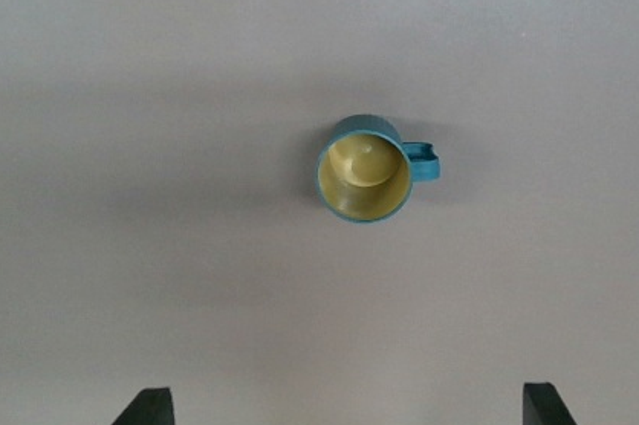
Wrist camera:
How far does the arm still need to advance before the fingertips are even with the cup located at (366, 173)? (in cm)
42.2 centimeters

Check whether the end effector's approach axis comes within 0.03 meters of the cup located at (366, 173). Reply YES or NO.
YES

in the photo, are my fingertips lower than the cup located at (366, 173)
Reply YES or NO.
YES

